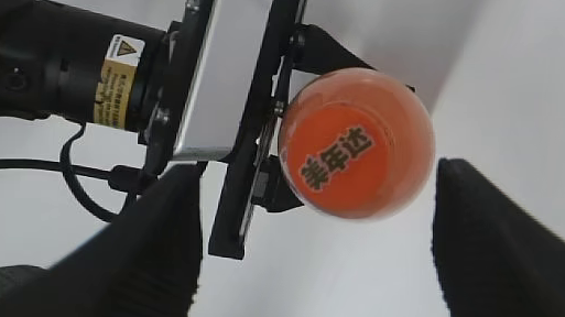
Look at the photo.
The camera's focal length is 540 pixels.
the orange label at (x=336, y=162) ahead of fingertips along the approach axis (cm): 2.8
